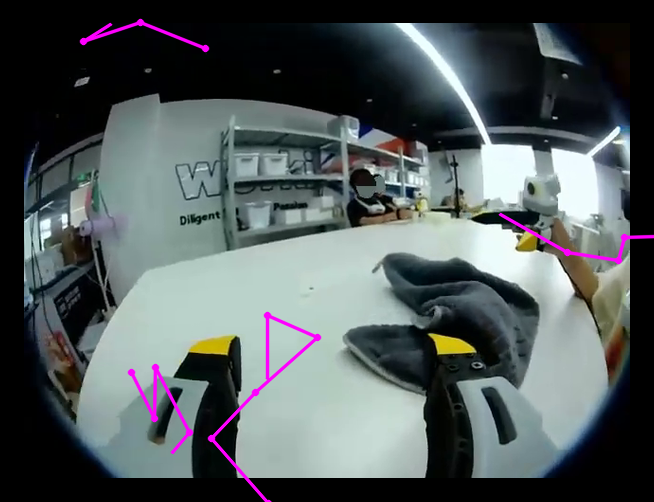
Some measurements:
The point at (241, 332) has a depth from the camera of 0.262m.
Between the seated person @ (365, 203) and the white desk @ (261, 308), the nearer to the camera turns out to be the white desk.
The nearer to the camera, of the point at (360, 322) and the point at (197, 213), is the point at (360, 322).
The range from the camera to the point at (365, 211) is 1.645m.
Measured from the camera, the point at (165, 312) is 0.298m away.
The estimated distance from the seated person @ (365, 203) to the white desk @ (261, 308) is 1.507m.
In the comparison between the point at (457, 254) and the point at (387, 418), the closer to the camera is the point at (387, 418).
